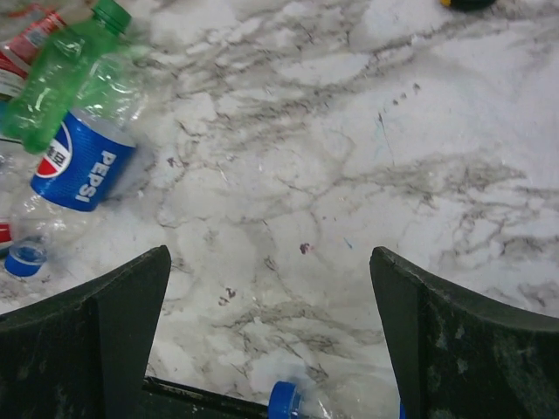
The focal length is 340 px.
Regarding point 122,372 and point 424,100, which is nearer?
point 122,372

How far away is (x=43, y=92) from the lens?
0.302m

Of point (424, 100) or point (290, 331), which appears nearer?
point (424, 100)

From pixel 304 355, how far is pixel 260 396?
0.056 meters

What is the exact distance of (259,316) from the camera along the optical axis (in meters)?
0.298

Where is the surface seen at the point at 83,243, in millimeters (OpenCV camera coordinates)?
(-208, 33, 356)

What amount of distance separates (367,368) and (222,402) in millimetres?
136

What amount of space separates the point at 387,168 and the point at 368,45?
102 millimetres

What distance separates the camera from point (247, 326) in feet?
0.988

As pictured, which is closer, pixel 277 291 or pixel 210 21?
pixel 277 291

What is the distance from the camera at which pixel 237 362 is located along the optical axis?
0.995ft

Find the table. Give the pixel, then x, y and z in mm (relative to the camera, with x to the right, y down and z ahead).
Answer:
(349, 175), at (55, -30, 278)

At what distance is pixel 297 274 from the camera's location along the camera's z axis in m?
0.289

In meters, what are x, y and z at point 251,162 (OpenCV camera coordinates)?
(-0.027, -0.043, 0.302)

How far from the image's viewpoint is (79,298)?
9.2 centimetres

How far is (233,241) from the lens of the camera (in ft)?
1.004

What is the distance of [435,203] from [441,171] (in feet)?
0.082

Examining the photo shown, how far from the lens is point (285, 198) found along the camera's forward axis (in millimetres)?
293
